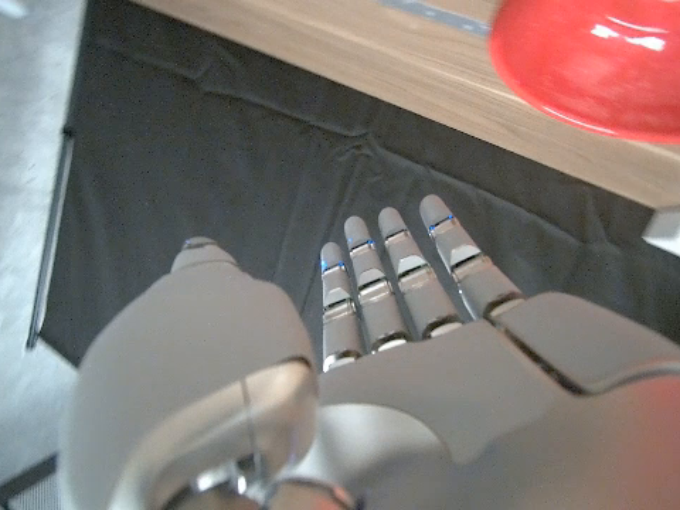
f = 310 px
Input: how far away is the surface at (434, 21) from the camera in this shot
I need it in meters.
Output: Approx. 0.298m
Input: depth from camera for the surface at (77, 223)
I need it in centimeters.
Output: Approx. 86.4cm
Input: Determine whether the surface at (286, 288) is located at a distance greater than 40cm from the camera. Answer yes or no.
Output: Yes
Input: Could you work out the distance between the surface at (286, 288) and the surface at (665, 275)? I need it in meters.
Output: Approx. 0.625m
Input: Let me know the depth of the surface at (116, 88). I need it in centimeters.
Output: Approx. 78.7cm
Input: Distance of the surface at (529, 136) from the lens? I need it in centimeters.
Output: Approx. 41.9cm
